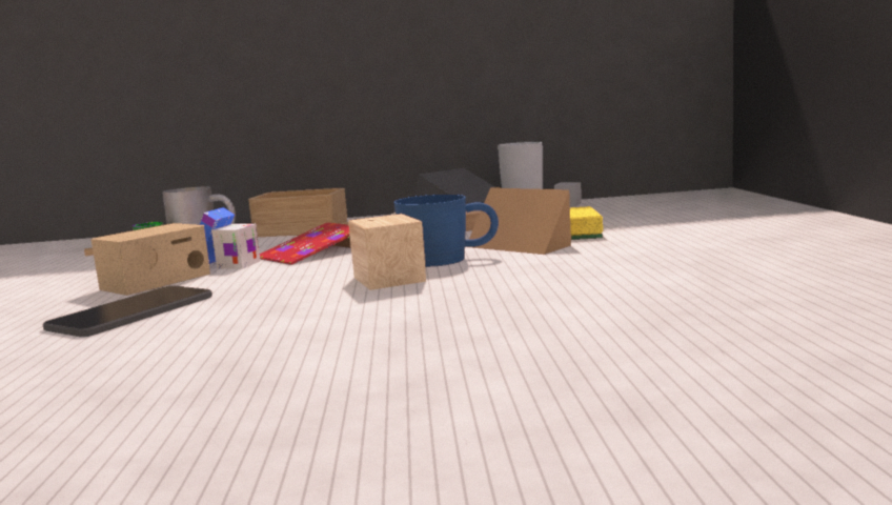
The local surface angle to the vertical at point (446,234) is 5°.
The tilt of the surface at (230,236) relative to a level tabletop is 90°.
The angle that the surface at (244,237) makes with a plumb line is 0°.
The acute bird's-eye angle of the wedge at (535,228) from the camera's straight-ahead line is 47°.
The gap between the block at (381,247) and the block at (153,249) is 0.203 m.
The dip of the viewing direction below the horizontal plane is 11°.
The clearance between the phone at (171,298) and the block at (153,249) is 0.036 m.
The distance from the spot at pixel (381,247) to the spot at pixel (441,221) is 0.108 m.
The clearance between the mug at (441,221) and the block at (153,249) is 0.238 m.
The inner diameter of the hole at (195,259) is 0.023 m.
